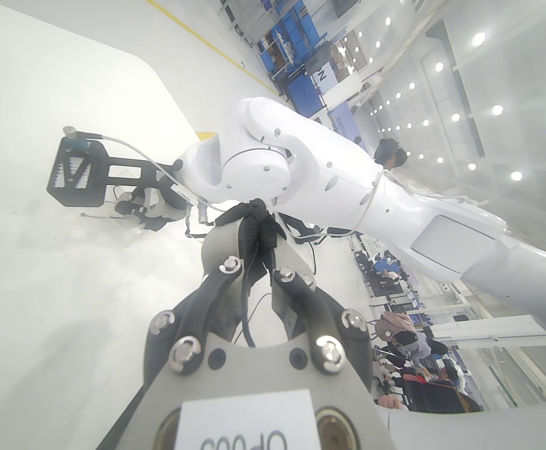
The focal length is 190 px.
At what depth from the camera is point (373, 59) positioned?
5700 millimetres

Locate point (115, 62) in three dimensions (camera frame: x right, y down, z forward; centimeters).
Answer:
(-34.3, -37.6, 44.4)

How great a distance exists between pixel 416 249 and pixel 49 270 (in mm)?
467

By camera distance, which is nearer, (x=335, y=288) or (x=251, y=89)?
(x=335, y=288)

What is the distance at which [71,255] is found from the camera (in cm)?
26.3

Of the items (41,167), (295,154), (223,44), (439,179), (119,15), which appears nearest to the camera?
(295,154)

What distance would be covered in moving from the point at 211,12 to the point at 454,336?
8789 mm

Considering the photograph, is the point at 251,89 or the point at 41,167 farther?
the point at 251,89

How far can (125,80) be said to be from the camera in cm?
44.8

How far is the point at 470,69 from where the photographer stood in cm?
393.9

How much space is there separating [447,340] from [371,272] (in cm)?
235.9

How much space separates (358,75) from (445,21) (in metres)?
1.98

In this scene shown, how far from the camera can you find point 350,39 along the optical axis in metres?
5.47

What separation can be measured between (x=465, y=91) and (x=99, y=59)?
666.2 cm

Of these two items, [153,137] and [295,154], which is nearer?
[295,154]

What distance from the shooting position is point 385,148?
208.6 centimetres

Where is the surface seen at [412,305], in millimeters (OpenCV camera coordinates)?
(3884, 2134, 4939)

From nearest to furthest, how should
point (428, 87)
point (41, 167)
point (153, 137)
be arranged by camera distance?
point (41, 167) → point (153, 137) → point (428, 87)

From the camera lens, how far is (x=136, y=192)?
0.29 meters

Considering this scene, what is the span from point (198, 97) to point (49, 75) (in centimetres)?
209.4

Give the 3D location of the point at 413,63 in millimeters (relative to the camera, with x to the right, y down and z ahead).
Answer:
(3984, -4232, 5021)

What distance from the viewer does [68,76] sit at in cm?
34.6

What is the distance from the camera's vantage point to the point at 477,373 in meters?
4.10
